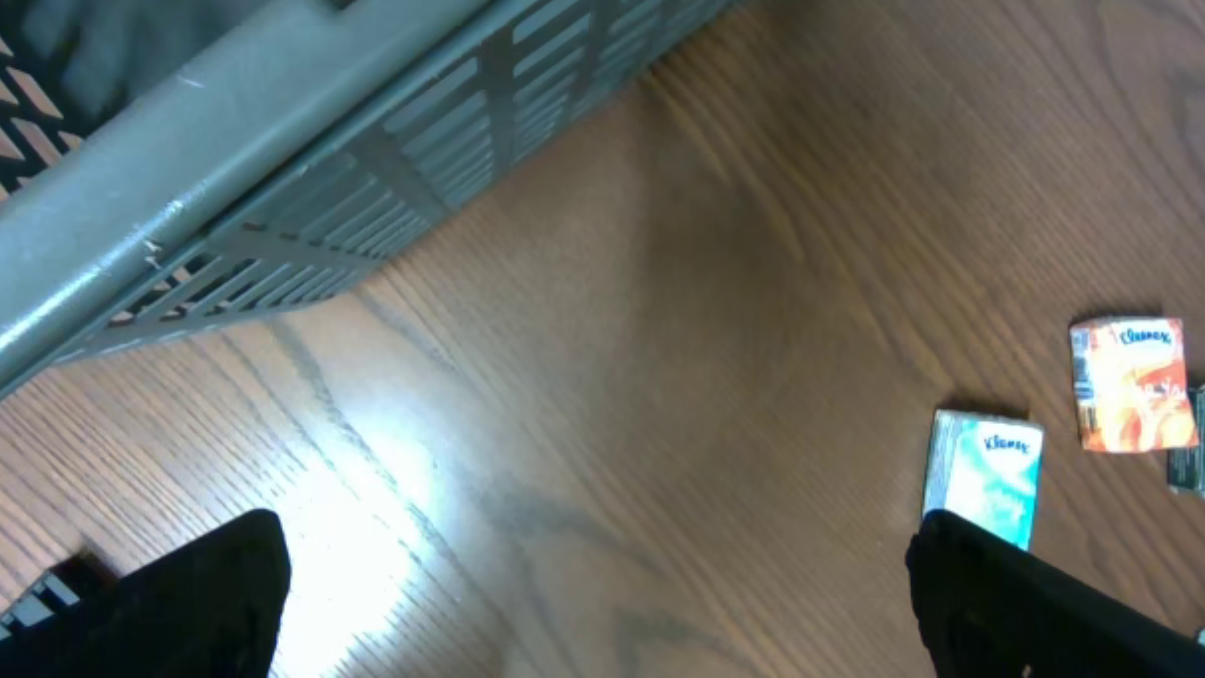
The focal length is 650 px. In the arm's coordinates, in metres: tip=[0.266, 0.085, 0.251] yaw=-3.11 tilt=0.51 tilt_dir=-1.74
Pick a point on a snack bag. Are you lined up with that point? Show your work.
Snack bag: pixel (1130, 348)
Where the gripper would land: (537, 403)
Gap right in the image ≈ 0.326 m
Gap up in the image ≈ 0.034 m
Image right, in the arm's axes = (cos(yaw), sin(yaw)) = (cos(-3.11), sin(-3.11)) = (-1.000, -0.032)
Image up, in the arm's axes = (-sin(yaw), cos(yaw)) = (0.032, -1.000)
Move = gap right · image right + gap up · image up = 0.326 · (-1.000, -0.032) + 0.034 · (0.032, -1.000) = (-0.325, -0.044) m
New position = tip + move = (0.266, 0.085) + (-0.325, -0.044) = (-0.059, 0.041) m
Distance to move = √((-0.325)² + (-0.044)²) = 0.328 m
Lined up (within 0.02 m)? 0.328 ≥ 0.02, so no
